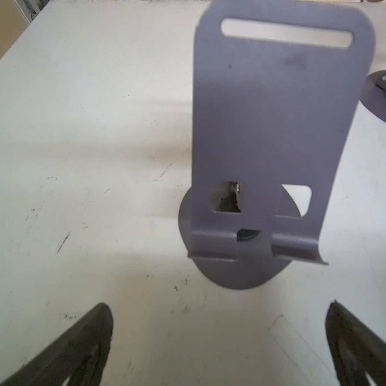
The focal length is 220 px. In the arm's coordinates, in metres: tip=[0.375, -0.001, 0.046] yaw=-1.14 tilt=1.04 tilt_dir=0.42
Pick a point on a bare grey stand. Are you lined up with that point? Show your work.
Bare grey stand: pixel (273, 134)
Going straight down, the gripper lands at: (217, 323)
Offset right in the image ~ 0.018 m
Offset up in the image ~ 0.050 m
Image right, in the arm's axes = (cos(yaw), sin(yaw)) = (cos(-1.14), sin(-1.14)) = (0.418, -0.909)
Image up, in the arm's axes = (-sin(yaw), cos(yaw)) = (0.909, 0.418)
Move = offset right * image right + offset up * image up = 0.018 * (0.418, -0.909) + 0.050 * (0.909, 0.418) = (0.053, 0.005) m
Target = tip + move = (0.375, -0.001) + (0.053, 0.005) = (0.428, 0.004) m
Distance to move = sqrt(0.053**2 + 0.005**2) = 0.053 m
Lined up (within 0.02 m)? 0.053 >= 0.02, so no
